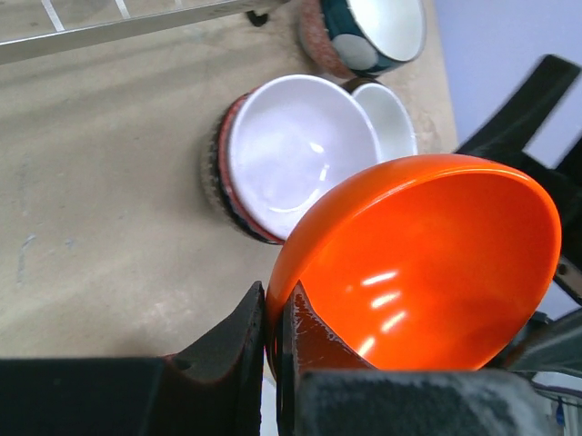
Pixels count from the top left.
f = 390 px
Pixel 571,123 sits 22.7 inches from the camera.
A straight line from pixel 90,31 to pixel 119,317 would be 6.7 inches long.
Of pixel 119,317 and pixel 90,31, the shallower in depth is pixel 90,31.
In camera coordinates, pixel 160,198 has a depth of 11.1 inches.
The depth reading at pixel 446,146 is 25.2 inches.
